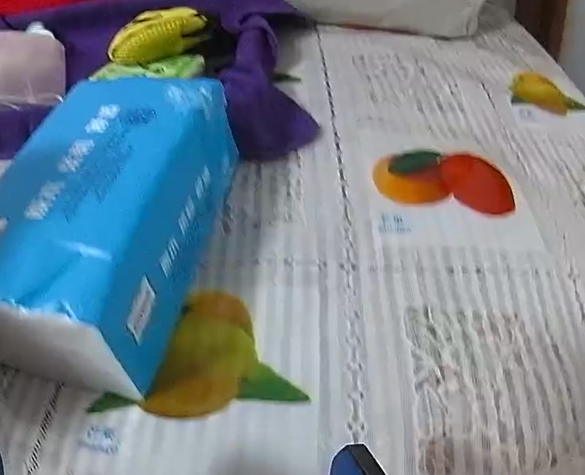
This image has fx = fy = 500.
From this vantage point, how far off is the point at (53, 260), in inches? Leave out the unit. 6.3
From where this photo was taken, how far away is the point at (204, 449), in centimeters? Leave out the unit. 16.9
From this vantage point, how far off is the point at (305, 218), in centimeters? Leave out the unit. 25.4
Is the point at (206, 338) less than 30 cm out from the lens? yes
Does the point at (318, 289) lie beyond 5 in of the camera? yes
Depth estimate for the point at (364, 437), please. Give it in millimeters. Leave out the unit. 174
